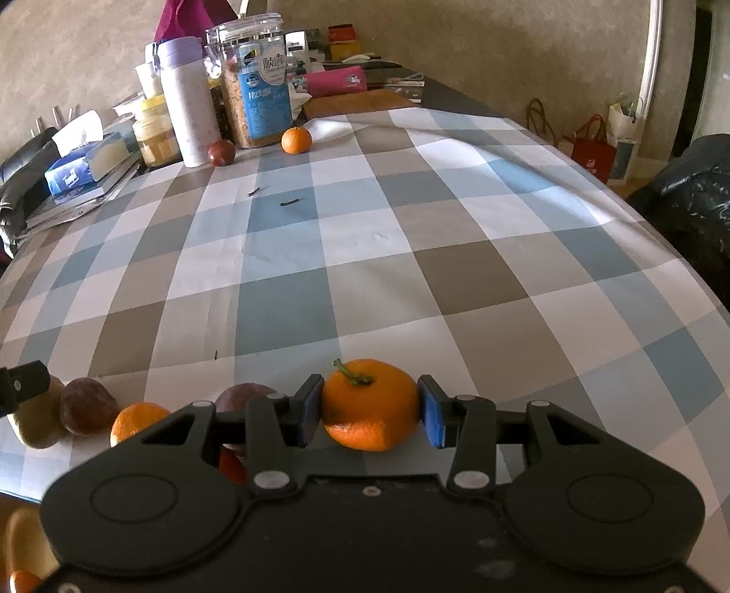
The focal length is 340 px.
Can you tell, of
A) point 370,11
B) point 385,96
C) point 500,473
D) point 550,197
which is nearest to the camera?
point 500,473

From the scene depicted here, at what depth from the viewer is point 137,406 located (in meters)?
0.130

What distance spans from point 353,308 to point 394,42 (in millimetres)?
1540

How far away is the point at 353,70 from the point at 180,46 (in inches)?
14.48

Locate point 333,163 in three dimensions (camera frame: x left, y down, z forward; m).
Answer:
(0.046, -0.155, 0.365)

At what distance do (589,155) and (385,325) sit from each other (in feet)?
6.980

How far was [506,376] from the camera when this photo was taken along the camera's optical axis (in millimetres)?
174

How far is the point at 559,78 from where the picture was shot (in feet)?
4.593

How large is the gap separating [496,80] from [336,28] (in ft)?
2.767

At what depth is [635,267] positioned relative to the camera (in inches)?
9.02

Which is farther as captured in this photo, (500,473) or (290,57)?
(290,57)

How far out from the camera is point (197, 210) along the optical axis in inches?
12.50

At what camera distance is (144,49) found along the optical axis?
3.102 feet

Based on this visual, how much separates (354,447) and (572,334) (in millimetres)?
153

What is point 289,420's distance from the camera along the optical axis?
0.299 feet

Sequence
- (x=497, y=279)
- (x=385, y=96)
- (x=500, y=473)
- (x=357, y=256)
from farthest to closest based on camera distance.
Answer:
(x=385, y=96) → (x=357, y=256) → (x=497, y=279) → (x=500, y=473)

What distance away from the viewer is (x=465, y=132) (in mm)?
430

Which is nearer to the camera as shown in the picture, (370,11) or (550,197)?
(550,197)

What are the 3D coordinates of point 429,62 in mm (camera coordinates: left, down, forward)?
(-264, -1115, 1307)

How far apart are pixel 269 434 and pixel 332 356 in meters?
0.119

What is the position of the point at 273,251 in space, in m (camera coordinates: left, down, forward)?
(0.079, -0.038, 0.259)

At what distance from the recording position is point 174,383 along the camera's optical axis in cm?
17.7

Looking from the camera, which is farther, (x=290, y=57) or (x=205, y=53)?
(x=290, y=57)
